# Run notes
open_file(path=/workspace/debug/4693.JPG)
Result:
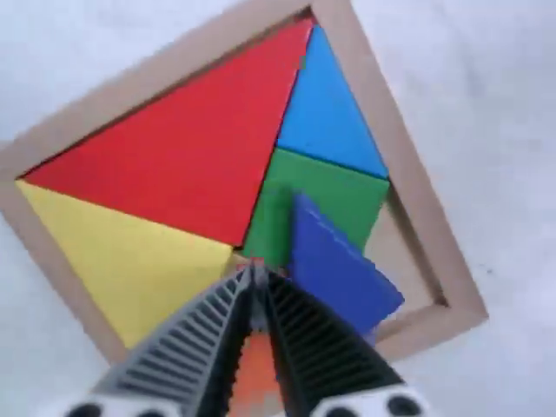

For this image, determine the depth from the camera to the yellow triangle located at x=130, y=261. 0.120m.
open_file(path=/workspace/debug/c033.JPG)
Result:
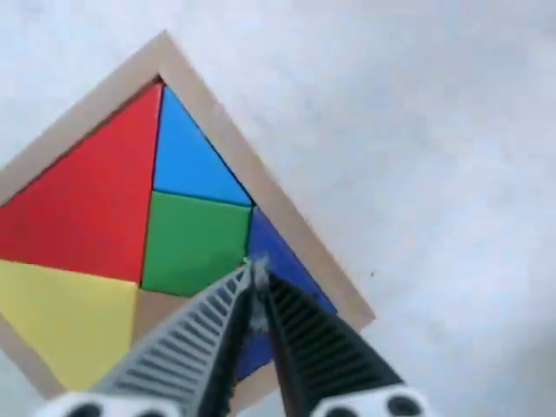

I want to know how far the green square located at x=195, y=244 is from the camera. 0.132m.
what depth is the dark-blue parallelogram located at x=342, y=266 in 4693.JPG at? 0.108m.
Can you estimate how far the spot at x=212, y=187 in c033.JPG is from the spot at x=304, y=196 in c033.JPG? 0.032m.
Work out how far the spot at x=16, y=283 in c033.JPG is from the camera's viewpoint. 0.139m.
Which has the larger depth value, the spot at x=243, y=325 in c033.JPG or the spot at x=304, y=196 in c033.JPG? The spot at x=304, y=196 in c033.JPG.
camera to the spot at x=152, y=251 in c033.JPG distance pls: 0.133m.
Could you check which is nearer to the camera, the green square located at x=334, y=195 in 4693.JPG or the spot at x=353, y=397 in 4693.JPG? The spot at x=353, y=397 in 4693.JPG.
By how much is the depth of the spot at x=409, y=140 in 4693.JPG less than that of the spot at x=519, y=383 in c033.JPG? 0.036m.
